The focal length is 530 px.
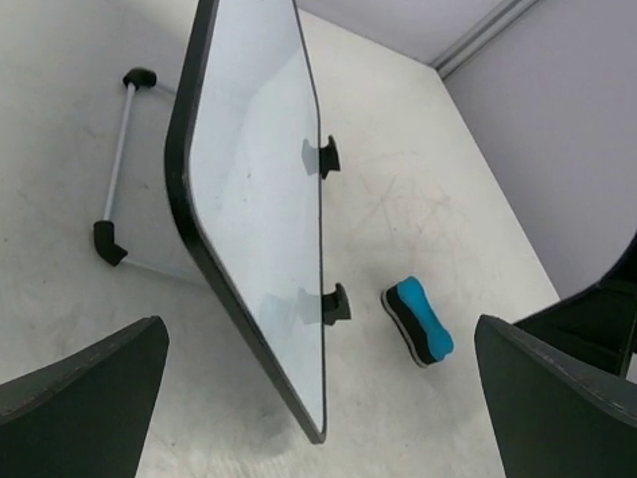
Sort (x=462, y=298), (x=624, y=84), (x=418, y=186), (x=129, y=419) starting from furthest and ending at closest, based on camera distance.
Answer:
(x=624, y=84) > (x=418, y=186) > (x=462, y=298) > (x=129, y=419)

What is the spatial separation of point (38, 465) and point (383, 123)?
1.906ft

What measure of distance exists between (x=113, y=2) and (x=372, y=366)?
1.131ft

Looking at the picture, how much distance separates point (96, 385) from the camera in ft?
0.331

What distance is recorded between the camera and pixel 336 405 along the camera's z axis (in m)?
0.336

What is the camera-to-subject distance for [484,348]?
138mm

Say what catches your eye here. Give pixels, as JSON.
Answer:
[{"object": "thin wire leg", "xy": [119, 154]}]

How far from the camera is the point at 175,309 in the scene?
0.295m

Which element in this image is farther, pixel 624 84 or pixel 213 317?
pixel 624 84

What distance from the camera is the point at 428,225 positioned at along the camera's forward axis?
0.561m

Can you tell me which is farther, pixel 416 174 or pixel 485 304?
pixel 416 174

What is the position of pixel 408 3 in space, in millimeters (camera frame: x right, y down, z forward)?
(124, -324, 717)

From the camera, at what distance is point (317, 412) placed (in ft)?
0.861

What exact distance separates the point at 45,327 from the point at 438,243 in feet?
1.340

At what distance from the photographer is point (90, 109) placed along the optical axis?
0.333 metres

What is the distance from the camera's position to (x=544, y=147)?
79.1cm

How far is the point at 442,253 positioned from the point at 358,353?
0.693ft

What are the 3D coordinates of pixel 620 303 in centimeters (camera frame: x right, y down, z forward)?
(17.5, 3.7, 29.2)
